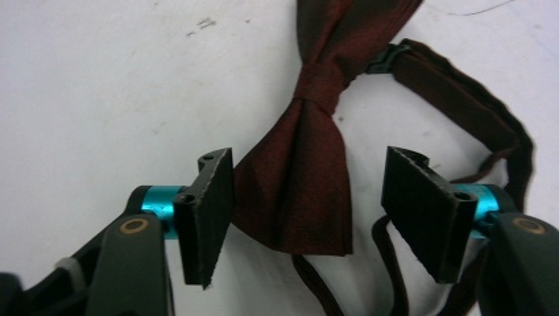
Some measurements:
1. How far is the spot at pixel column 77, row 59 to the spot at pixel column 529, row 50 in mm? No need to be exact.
217
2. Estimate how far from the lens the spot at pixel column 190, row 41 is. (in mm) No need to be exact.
141
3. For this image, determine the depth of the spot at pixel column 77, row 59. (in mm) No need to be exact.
142
